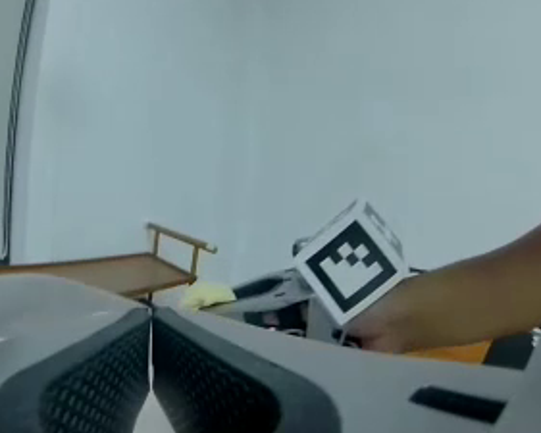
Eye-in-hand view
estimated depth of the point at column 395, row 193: 1.28 m.
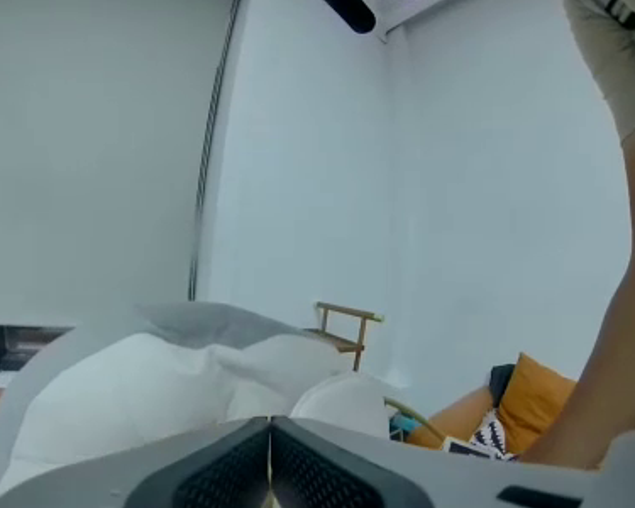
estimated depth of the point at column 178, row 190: 0.99 m.
